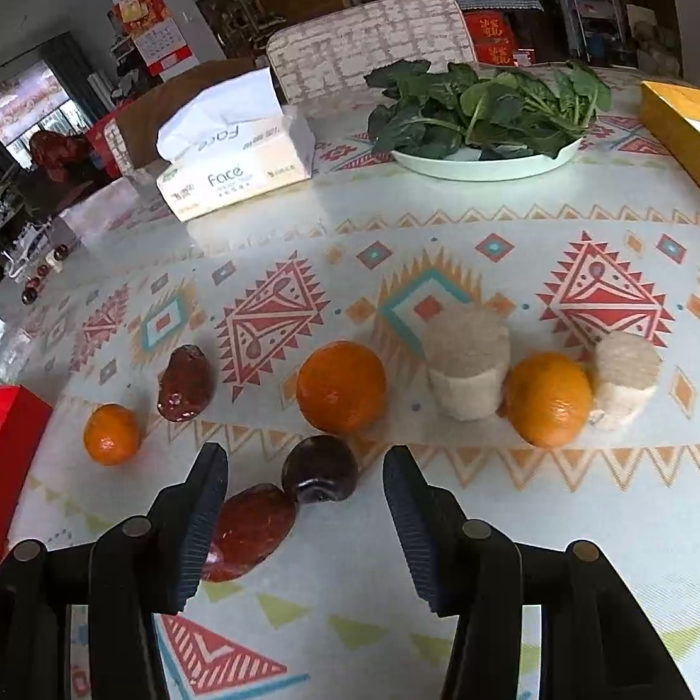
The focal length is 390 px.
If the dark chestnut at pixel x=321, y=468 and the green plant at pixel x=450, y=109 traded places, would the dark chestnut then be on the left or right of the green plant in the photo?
right

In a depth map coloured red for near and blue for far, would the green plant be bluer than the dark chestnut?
yes

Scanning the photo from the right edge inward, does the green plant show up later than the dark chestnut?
no

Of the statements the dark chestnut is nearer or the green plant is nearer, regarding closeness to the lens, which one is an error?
the green plant is nearer

